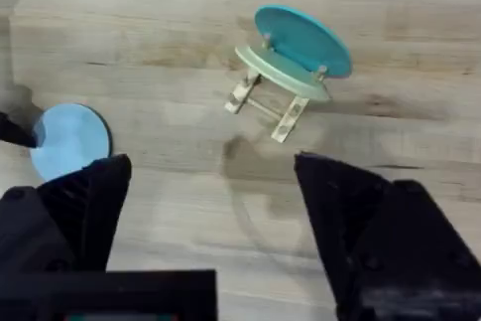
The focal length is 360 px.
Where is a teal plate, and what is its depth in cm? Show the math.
Position in the image: (303, 41)
Edge pixels: (256, 13), (351, 67)
Size in the image = sqrt((351 - 256)^2 + (67 - 13)^2) = 109 px
Real size ≈ 11.1 cm
Depth = focal length * real size / size in the image = 360 * 11.1 / 109 = 36.7 cm
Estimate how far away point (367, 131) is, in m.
0.436
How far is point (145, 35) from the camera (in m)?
0.481
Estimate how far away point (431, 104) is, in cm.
42.5
